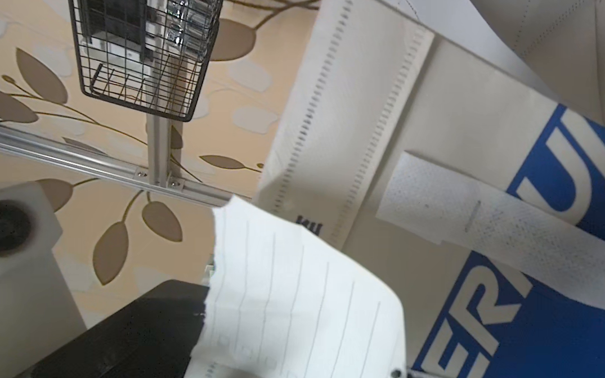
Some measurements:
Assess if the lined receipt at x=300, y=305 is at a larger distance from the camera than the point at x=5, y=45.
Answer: no
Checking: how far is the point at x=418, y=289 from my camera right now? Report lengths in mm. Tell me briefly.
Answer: Roughly 141mm.
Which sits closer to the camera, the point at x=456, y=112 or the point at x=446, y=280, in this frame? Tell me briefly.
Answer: The closer one is the point at x=456, y=112.
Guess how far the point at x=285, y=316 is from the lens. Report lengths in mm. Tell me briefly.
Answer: About 136mm from the camera.
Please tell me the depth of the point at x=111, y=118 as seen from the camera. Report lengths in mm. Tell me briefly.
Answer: Roughly 785mm.
